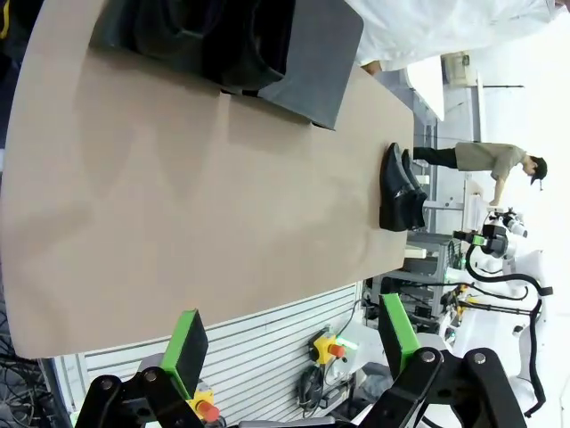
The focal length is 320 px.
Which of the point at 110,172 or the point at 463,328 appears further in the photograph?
the point at 463,328

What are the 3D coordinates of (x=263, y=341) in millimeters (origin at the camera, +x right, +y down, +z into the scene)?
(-60, 326, 819)

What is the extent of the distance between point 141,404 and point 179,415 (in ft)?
0.070

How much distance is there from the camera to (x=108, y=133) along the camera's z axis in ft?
1.171

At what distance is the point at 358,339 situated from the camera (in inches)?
41.13

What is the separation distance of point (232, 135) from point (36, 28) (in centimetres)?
35.0

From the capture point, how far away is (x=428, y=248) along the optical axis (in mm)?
2567

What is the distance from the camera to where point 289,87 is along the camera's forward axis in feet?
1.635

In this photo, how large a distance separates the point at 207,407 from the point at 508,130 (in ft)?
14.465

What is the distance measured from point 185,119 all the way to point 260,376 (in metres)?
0.700

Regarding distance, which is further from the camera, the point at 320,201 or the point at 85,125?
the point at 320,201

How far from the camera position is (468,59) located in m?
3.705

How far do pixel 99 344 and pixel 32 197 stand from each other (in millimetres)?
212

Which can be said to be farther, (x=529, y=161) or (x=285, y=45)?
(x=529, y=161)

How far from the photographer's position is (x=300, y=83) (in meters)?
0.513

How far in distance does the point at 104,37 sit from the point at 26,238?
245 mm

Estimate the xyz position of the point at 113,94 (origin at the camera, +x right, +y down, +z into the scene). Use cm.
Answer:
(-22.1, -16.1, 35.3)

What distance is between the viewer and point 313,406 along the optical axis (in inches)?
38.91

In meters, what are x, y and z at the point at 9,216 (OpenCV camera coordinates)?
(-0.312, -0.004, 0.269)

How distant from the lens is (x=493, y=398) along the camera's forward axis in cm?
7.2

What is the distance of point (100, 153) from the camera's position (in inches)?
13.86

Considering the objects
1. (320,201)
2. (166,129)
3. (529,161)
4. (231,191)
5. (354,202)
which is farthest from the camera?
(529,161)

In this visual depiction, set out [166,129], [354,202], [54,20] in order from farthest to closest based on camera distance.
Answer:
[354,202], [166,129], [54,20]
